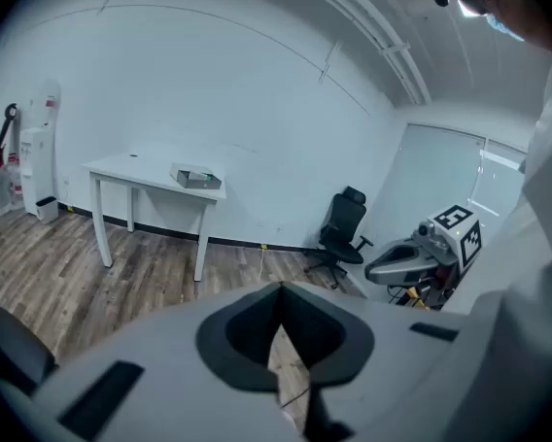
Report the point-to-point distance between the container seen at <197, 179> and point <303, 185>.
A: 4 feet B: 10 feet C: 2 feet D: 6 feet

A: 4 feet

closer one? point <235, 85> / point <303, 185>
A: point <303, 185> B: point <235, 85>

B: point <235, 85>

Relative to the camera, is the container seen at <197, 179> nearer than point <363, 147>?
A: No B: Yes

B: Yes

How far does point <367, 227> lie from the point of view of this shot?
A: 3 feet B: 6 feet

B: 6 feet

